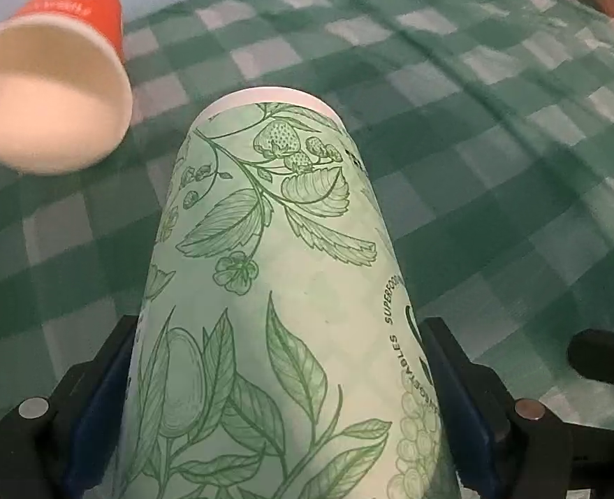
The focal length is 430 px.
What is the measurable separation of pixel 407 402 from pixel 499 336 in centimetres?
10.6

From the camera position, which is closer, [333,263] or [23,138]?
[333,263]

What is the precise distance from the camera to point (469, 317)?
165 millimetres

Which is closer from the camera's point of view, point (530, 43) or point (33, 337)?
point (33, 337)

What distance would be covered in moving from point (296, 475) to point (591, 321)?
0.544 ft

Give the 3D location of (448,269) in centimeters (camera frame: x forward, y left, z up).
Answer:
(17.5, -6.0, -0.9)

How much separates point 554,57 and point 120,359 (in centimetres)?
30.8

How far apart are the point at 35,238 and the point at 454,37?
27.5 centimetres

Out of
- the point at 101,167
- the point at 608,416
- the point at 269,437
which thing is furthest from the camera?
the point at 101,167

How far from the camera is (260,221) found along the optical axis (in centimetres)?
8.8

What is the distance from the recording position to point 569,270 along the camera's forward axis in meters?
0.17

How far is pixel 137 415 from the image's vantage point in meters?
0.07

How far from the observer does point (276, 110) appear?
0.369 ft

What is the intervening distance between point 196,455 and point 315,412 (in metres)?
0.02

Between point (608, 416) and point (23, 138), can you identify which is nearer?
point (608, 416)

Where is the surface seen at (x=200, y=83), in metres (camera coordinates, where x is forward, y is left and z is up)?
(0.221, 0.059, 0.092)

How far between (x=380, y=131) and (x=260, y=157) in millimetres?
124

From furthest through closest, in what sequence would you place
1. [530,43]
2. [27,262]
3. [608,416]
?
[530,43] > [27,262] > [608,416]

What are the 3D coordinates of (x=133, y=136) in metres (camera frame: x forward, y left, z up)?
(0.203, 0.090, 0.057)

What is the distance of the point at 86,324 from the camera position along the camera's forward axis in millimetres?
158

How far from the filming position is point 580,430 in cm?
7.0

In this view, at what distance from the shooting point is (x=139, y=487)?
0.202 ft

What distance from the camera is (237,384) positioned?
0.07 m
